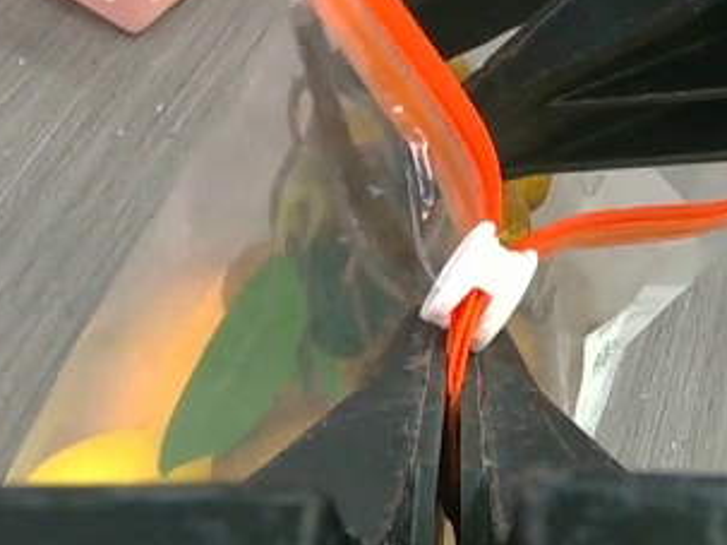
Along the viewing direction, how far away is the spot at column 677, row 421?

394 millimeters, roughly.

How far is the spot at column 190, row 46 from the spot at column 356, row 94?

Roughly 311 millimeters in a straight line.

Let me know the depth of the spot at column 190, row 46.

I'd say 452 millimeters.

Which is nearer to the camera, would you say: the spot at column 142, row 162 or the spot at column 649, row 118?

The spot at column 649, row 118 is closest.

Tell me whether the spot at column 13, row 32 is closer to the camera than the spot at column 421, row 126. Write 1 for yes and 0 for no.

0

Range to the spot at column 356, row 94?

161 millimeters.

